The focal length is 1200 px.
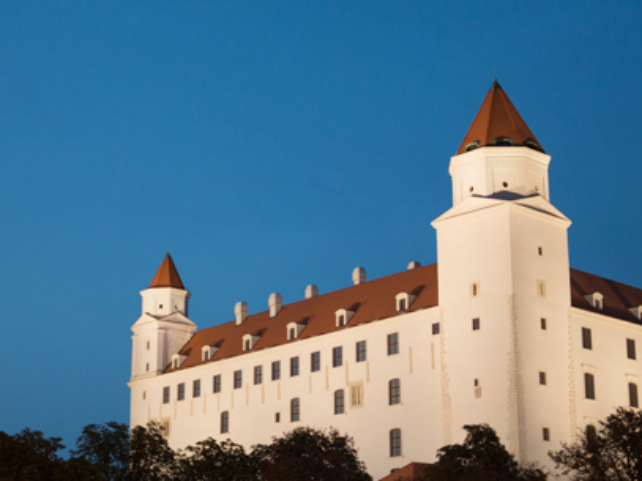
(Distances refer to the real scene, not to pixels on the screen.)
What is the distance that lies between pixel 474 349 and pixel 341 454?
19377 millimetres

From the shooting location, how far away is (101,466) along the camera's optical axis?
48.8 m

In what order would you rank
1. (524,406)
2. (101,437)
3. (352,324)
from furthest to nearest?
(352,324) > (524,406) > (101,437)

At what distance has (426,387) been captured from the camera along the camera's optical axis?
7068 cm

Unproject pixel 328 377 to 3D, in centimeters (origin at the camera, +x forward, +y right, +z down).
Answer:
(7770, 51, 891)

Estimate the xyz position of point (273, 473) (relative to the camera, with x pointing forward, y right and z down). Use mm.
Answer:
(46260, -1832, 9066)

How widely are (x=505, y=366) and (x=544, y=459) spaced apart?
540cm

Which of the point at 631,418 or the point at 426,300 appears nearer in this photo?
the point at 631,418

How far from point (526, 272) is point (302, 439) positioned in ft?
74.0

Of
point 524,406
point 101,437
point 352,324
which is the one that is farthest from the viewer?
point 352,324

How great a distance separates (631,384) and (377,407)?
15355mm

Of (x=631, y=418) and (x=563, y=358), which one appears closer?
(x=631, y=418)

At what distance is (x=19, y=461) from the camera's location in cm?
4543

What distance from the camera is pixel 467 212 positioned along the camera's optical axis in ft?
229

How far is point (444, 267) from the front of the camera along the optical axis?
70.8m

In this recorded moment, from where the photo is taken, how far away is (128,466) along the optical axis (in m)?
50.9

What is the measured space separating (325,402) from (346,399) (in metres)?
1.88

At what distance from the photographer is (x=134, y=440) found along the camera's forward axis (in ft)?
167

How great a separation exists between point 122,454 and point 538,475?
1797 cm

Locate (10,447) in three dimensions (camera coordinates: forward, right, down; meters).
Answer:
(45.59, -11.97, 7.96)

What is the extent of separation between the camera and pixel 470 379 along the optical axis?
67358 millimetres

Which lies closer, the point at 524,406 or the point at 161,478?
the point at 161,478

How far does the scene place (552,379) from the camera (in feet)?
221
